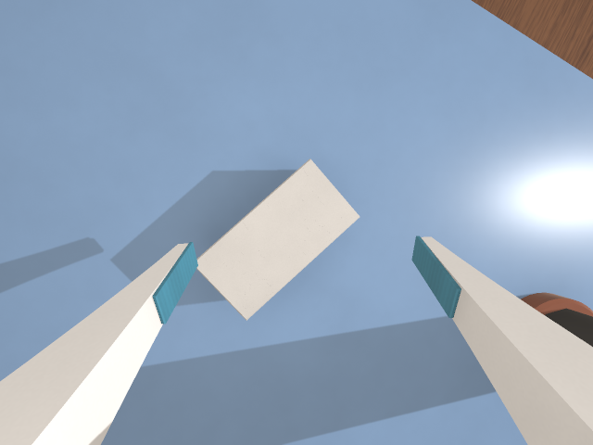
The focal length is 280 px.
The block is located 6.9 centimetres from the end effector's fingertips.
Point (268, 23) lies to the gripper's left.
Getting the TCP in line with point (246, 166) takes 4.3 centimetres to the left and 0.0 centimetres up.
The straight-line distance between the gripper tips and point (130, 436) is 23.3 centimetres.
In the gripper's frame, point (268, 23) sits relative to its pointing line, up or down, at 10.0 centimetres up.
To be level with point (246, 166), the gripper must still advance 12.4 centimetres.
